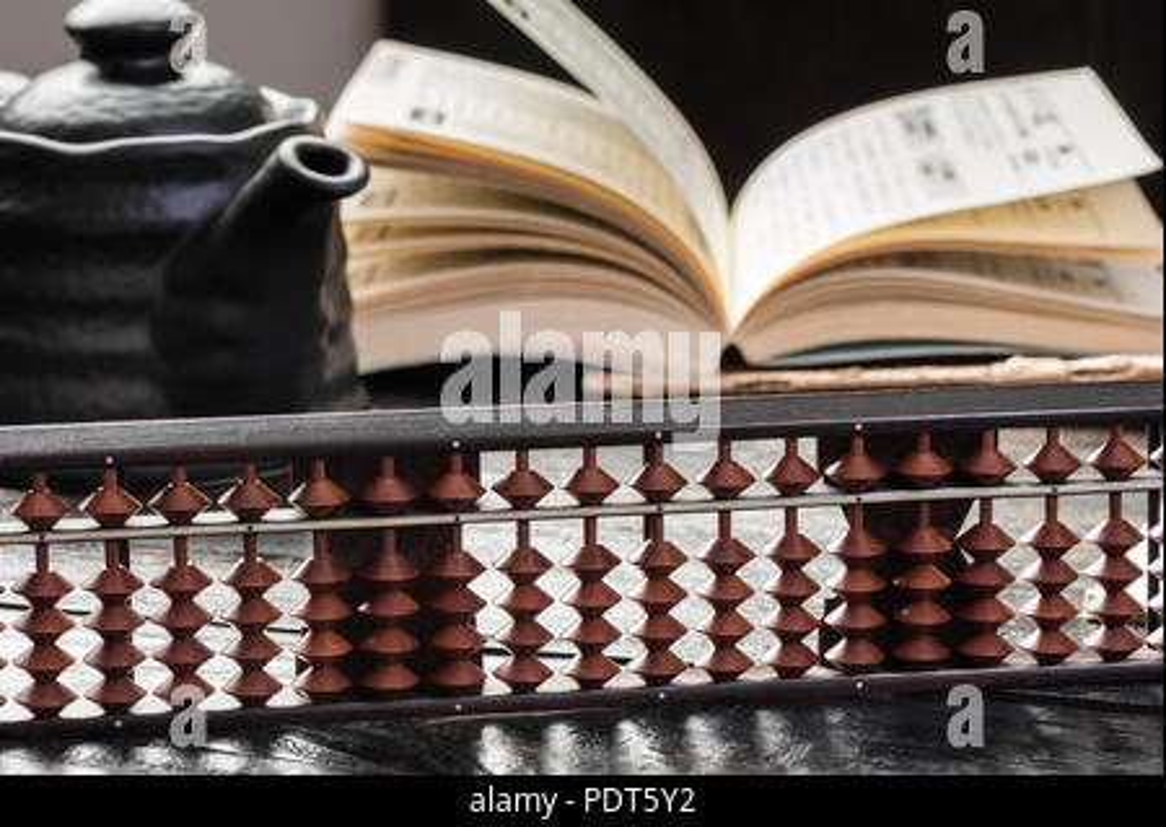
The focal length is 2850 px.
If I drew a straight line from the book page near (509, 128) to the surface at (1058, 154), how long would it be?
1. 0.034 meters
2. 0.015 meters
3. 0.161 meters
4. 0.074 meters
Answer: 3.
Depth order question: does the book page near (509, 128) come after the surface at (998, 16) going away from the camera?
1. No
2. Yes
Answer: 1.
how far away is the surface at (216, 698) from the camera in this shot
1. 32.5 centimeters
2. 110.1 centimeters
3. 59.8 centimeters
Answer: 3.
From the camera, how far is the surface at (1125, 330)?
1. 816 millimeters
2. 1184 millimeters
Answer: 1.
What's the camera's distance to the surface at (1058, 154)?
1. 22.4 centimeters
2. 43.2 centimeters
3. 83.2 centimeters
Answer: 3.
